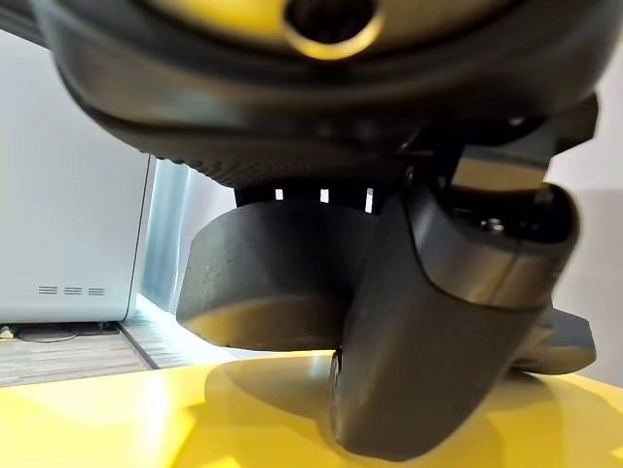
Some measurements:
distance from camera to the spot at (234, 433)?
around 89mm
Would the spot at (511, 419) be farther from the viewpoint than the spot at (482, 176)?
yep
Depth-wise, which is further back, the spot at (23, 451) or the spot at (66, 396)?
the spot at (66, 396)
Estimate the distance between the camera and the spot at (369, 343).
around 71mm
What's the depth of the spot at (351, 261) in this frame?
around 84mm
